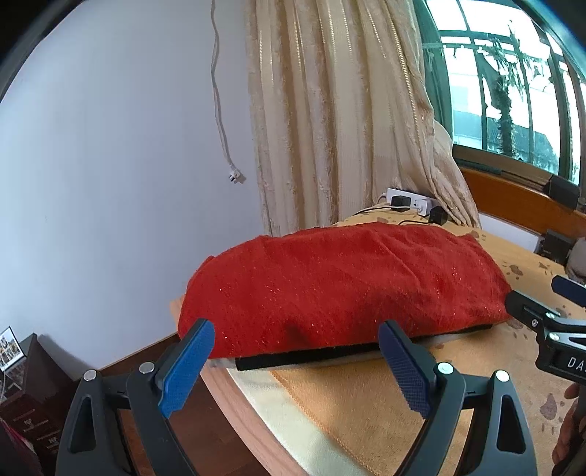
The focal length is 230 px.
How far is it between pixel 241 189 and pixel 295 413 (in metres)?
1.039

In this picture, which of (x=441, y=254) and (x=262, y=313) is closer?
(x=262, y=313)

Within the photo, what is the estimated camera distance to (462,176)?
1.526ft

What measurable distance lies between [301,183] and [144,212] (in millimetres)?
716

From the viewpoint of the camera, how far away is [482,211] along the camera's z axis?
0.470 metres

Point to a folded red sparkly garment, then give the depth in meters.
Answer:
(341, 281), 0.252 meters

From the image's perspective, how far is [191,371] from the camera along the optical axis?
7.7cm

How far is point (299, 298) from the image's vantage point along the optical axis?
236 mm

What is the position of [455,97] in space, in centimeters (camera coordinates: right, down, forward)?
(142.0, -140.6, 123.5)

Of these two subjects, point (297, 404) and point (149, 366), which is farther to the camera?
point (297, 404)

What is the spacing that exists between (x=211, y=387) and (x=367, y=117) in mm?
767

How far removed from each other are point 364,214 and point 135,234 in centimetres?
94.6

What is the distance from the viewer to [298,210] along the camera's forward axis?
0.981m

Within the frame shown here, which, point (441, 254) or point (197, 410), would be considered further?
point (197, 410)

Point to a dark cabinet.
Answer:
[29,395]

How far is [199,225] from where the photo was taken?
100.3cm

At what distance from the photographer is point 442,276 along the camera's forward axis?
0.241m

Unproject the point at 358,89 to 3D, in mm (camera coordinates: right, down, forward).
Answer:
(197, -519, 541)

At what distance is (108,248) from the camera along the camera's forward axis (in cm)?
76.6
